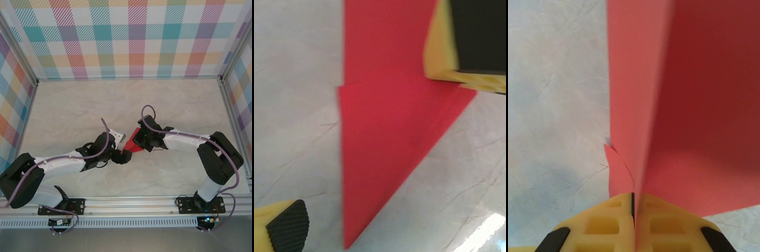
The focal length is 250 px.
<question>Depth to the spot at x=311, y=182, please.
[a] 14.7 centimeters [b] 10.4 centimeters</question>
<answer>[a]</answer>
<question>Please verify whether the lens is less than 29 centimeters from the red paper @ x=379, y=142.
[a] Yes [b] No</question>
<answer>[a]</answer>
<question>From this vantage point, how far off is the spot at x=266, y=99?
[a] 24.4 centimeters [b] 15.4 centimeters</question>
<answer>[b]</answer>
